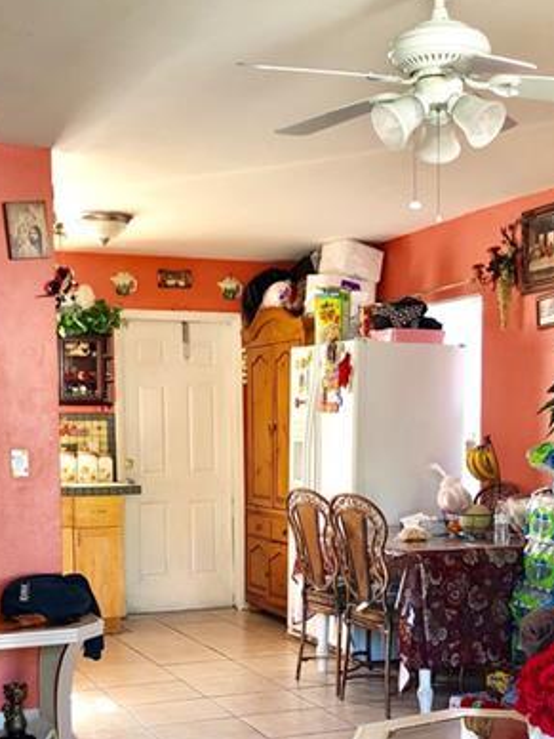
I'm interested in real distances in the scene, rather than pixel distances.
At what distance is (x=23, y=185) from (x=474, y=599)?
2.67 meters

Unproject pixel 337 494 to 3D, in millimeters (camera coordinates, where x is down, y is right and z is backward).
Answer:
(658, 321, -5844)

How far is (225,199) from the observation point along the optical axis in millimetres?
5785

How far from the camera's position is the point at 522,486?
18.5 ft

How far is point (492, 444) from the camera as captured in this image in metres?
5.88

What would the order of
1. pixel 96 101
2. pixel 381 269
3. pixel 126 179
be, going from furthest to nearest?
1. pixel 381 269
2. pixel 126 179
3. pixel 96 101

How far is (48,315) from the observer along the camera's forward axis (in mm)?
4797

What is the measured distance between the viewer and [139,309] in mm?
7792

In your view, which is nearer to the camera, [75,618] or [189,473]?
[75,618]

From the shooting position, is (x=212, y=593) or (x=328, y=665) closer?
(x=328, y=665)

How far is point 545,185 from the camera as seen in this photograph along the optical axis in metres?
5.42

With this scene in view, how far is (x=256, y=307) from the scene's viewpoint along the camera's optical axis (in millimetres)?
7879

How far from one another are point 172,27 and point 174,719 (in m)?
3.03

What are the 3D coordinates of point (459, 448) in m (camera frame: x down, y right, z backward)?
(0.44, 1.03, -6.23)

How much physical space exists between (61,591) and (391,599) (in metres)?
1.51

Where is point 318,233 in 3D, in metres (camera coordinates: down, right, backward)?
(-0.80, 0.25, -6.81)

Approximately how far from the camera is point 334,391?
20.3ft

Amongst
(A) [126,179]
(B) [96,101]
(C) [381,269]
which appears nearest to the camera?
(B) [96,101]

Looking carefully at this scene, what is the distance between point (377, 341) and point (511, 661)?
193cm

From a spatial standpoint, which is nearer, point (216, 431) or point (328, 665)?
point (328, 665)

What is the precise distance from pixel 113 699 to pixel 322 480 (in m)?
1.72

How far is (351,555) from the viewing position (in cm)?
538

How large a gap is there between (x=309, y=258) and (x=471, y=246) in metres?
1.57
